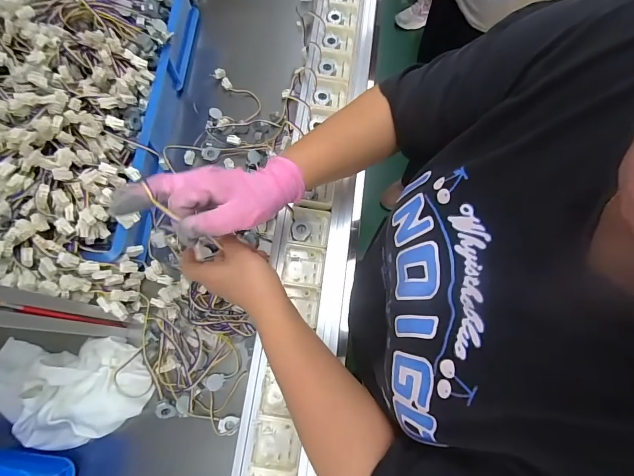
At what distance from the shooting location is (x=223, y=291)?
342 millimetres

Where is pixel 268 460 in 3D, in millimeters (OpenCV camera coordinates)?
(-54, 245, 386)

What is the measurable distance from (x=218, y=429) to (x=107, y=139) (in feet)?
1.544

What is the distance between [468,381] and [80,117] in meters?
0.578

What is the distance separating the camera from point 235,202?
0.323m

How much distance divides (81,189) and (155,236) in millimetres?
159

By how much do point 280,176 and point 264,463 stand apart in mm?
310

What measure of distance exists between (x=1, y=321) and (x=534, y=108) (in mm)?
508

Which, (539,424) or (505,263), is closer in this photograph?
(539,424)

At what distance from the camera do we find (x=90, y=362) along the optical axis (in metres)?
0.538

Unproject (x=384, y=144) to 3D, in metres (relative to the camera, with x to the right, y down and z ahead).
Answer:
(0.074, -0.103, 0.384)

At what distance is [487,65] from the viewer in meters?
0.262

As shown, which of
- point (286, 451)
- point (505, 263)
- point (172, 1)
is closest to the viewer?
point (505, 263)

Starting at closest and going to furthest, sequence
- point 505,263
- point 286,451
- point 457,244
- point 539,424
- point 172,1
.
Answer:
point 539,424
point 505,263
point 457,244
point 286,451
point 172,1

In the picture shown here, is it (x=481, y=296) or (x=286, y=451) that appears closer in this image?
(x=481, y=296)

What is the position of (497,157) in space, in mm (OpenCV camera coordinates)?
(125, -56, 244)

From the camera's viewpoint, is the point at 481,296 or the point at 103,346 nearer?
the point at 481,296

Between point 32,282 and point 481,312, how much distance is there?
1.702 ft

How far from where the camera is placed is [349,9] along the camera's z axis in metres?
0.589

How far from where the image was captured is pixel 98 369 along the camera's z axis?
537 millimetres

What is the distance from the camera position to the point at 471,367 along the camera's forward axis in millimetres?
222

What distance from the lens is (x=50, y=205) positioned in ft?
1.580

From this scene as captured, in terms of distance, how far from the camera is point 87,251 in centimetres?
51.1
